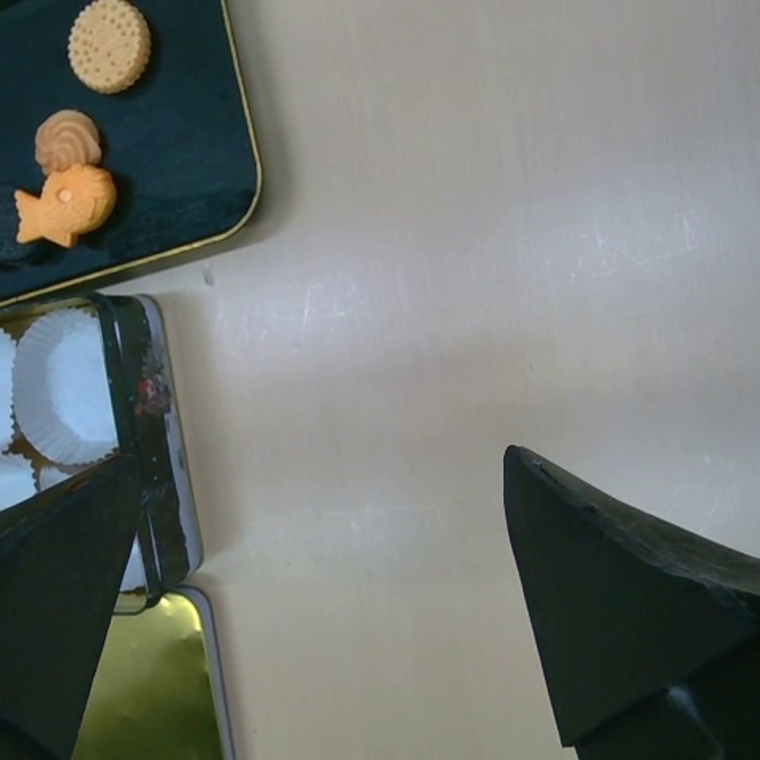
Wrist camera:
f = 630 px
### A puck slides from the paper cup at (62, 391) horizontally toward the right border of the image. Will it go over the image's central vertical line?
yes

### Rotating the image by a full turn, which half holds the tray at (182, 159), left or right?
left

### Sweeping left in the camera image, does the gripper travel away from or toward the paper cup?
toward

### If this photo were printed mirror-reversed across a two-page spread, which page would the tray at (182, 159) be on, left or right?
right

